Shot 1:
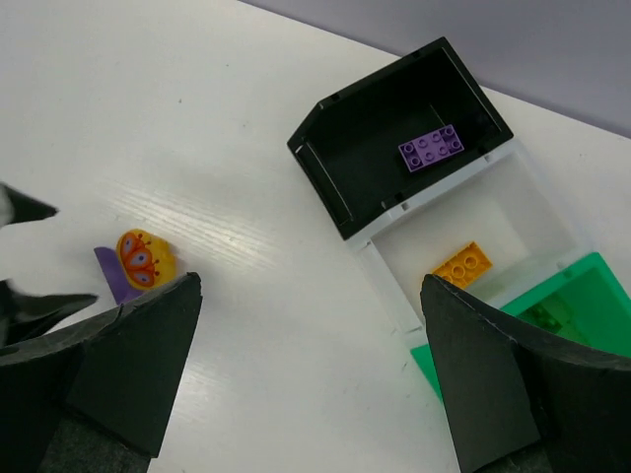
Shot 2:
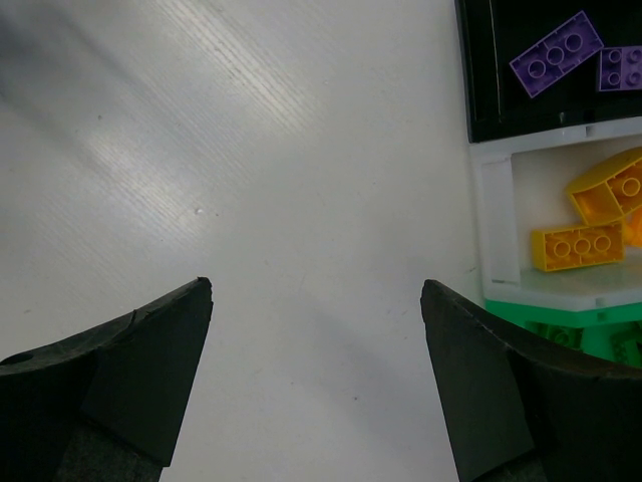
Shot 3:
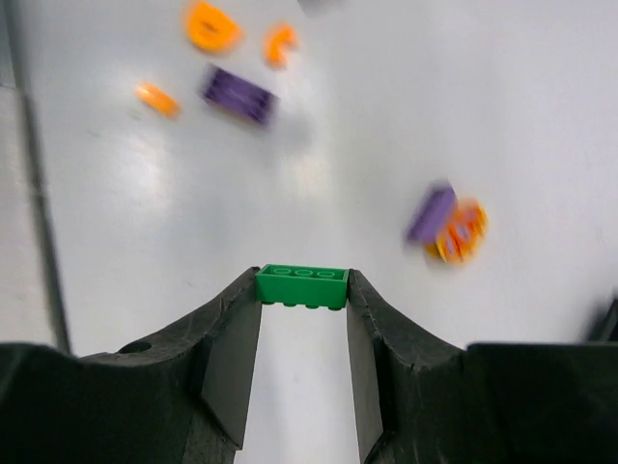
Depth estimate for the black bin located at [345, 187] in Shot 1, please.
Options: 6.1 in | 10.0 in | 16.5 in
16.5 in
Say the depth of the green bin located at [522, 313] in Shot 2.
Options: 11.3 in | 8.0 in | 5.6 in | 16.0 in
11.3 in
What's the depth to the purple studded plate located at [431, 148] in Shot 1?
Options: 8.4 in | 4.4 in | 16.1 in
16.1 in
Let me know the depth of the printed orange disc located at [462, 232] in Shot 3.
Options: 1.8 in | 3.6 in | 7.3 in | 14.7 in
14.7 in
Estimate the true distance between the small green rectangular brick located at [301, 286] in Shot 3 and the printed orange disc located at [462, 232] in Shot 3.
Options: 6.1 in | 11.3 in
11.3 in
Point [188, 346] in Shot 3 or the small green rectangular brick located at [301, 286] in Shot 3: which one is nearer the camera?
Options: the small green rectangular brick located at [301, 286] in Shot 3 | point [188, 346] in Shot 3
point [188, 346] in Shot 3
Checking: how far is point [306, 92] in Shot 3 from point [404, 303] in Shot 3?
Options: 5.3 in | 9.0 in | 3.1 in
9.0 in
